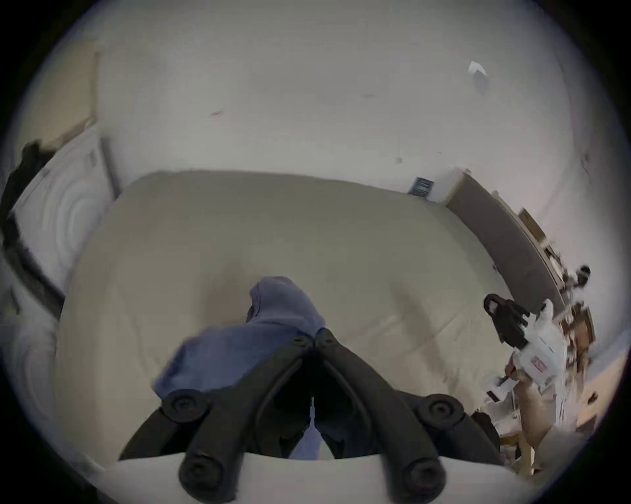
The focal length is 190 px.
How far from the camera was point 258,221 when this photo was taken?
1.939ft

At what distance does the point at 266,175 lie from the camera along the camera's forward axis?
818 mm

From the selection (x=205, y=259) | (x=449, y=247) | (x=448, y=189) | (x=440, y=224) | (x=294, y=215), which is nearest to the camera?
(x=205, y=259)

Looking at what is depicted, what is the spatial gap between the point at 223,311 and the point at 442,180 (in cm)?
151.2

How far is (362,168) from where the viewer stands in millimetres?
958

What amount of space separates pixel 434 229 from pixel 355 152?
588mm

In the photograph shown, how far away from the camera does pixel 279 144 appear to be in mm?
771

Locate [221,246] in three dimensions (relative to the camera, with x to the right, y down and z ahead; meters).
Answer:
(-0.268, -0.018, 0.487)

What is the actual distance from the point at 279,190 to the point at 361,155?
19.64 inches

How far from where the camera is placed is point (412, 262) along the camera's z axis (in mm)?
637

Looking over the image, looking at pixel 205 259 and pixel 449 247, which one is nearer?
pixel 205 259

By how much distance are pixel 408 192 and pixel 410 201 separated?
195 millimetres

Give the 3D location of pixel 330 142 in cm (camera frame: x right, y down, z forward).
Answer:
(7.3, -54.3, 81.2)

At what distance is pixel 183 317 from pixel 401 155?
4.015ft

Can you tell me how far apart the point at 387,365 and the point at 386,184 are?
1.030 m

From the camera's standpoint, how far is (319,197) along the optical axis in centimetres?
78.1

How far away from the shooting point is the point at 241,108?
23.50 inches

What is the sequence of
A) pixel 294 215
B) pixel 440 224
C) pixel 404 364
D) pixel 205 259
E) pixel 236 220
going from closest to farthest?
pixel 404 364 → pixel 205 259 → pixel 236 220 → pixel 294 215 → pixel 440 224

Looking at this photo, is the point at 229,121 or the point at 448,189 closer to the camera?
the point at 229,121

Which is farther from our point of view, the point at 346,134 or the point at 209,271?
the point at 346,134

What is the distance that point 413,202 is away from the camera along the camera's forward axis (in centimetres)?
102.3

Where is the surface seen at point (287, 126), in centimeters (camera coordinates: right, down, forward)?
(-13.0, -57.1, 71.1)

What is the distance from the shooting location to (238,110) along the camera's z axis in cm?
59.8
